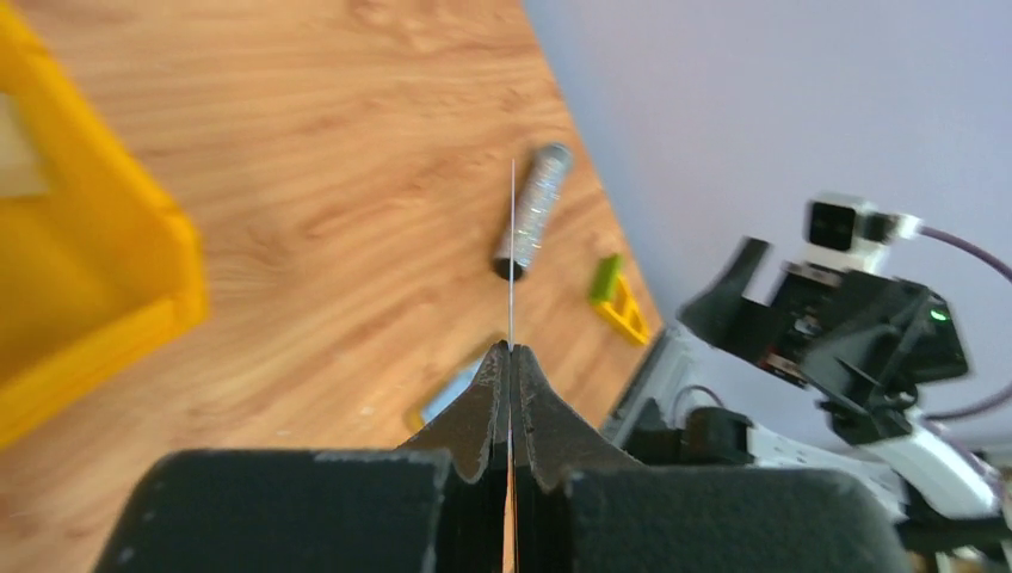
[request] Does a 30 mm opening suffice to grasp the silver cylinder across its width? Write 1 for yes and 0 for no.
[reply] 0
